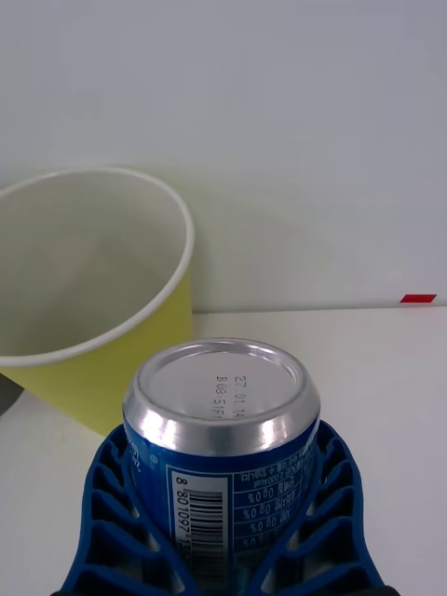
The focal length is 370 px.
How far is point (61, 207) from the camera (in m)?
0.353
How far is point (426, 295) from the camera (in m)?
0.491
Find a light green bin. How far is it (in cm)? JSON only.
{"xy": [84, 307], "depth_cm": 44.2}
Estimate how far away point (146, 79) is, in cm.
28.0
